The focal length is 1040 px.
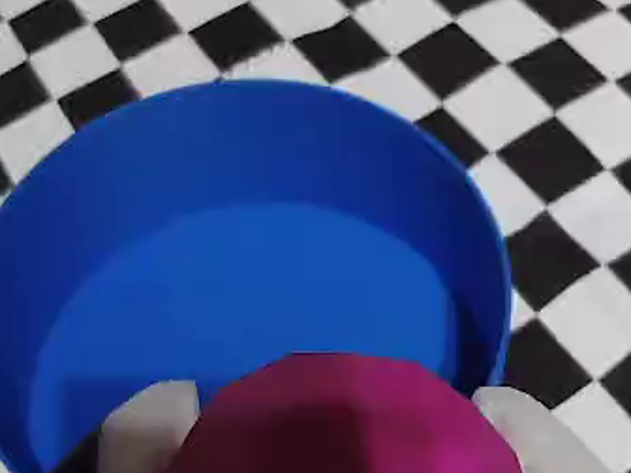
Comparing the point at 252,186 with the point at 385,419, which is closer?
the point at 385,419

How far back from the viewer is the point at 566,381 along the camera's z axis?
0.215m

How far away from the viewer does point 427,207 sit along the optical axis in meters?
0.219

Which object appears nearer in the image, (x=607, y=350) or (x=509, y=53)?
(x=607, y=350)

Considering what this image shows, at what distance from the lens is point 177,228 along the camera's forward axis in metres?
0.243

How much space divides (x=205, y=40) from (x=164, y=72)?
0.052 feet

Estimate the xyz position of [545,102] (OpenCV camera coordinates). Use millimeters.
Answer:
(59, -35, 259)

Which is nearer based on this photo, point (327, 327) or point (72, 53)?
point (327, 327)

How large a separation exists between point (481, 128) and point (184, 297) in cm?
8.6

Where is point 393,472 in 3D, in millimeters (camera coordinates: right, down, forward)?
(7, 20, 86)

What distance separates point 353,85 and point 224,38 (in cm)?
4.1

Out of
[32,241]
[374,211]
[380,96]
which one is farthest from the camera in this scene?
[380,96]

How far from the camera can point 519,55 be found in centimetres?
27.0

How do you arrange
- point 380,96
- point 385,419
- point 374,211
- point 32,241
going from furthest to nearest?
1. point 380,96
2. point 374,211
3. point 32,241
4. point 385,419

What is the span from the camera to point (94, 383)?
8.66 inches

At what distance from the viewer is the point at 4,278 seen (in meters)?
0.206

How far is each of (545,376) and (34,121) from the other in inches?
5.87

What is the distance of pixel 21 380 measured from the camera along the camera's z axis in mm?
212

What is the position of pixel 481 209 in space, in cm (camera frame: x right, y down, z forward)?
(3.1, -0.5, 19.4)

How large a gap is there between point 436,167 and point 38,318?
9.3 cm

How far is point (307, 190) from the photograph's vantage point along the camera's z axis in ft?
0.792

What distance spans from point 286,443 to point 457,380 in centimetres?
13.0

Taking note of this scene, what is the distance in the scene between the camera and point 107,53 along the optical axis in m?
0.282
